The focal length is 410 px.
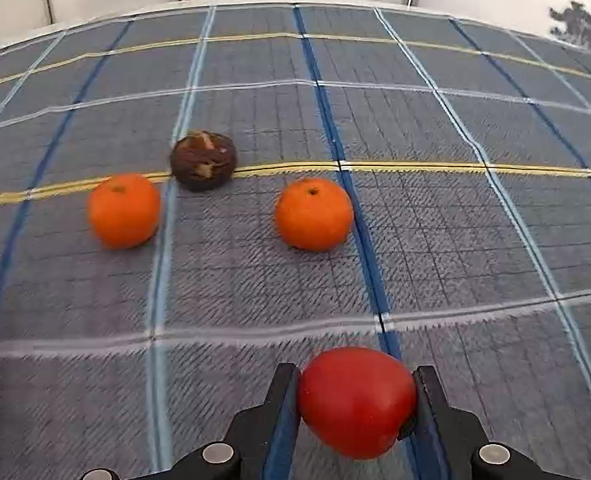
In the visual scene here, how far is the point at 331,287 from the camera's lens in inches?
7.50

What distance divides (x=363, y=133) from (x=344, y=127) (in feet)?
0.049

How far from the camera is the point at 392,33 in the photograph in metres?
0.414

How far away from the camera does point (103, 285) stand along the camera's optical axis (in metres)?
0.188

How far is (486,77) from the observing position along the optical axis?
35.7cm

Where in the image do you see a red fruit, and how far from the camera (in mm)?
[356, 409], 96 mm

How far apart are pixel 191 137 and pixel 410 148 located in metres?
0.144

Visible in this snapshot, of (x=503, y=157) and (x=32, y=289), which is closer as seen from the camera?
(x=32, y=289)

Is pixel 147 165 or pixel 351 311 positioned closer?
pixel 351 311

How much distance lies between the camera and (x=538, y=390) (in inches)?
6.08

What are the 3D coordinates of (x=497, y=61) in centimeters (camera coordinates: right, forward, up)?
(22.2, 39.3, 21.0)

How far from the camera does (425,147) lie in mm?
267

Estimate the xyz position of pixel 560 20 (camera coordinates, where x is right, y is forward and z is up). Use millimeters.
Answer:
(573, 683, 520)

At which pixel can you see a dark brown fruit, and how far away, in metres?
[204, 160], 0.220 metres

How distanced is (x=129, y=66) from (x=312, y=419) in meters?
0.364

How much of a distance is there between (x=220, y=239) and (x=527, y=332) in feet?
0.535

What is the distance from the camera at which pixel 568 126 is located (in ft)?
1.026

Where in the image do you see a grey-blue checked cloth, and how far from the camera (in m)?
(485,219), 0.224 m

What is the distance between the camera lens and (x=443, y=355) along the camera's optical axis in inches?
6.61

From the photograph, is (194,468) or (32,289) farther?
(32,289)
